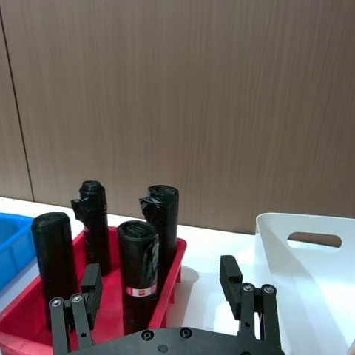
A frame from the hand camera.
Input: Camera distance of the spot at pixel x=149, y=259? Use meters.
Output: I'd say 0.306m.
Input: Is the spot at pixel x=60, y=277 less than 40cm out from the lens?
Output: yes
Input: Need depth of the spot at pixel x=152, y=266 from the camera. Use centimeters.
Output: Its depth is about 31.3cm.
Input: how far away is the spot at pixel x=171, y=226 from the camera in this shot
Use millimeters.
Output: Roughly 412mm.
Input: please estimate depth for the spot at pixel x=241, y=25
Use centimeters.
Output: Depth: 48.4cm.
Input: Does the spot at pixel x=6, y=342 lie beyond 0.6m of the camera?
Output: no
